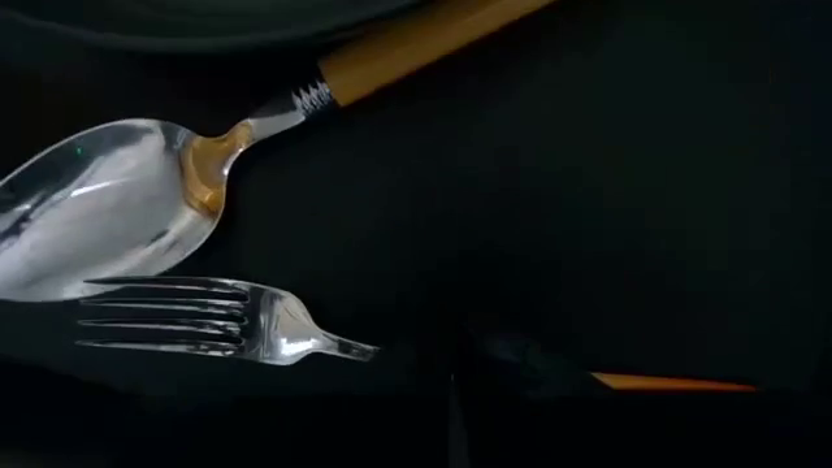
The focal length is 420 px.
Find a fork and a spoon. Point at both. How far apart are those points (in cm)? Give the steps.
Fork: pixel (252, 325), depth ≈ 11.3 cm
Spoon: pixel (113, 200), depth ≈ 11.1 cm
Gap across the image ≈ 4.9 cm
Depth gap = 11.3 - 11.1 = 0.2 cm
Total distance = sqrt(gap across the image^2 + depth gap^2) = sqrt(4.9^2 + 0.2^2) = 4.9 cm
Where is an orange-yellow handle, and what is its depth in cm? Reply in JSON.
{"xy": [443, 26], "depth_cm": 9.9}
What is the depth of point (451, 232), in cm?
11.4
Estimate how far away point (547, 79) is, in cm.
11.3
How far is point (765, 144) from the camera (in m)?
0.109
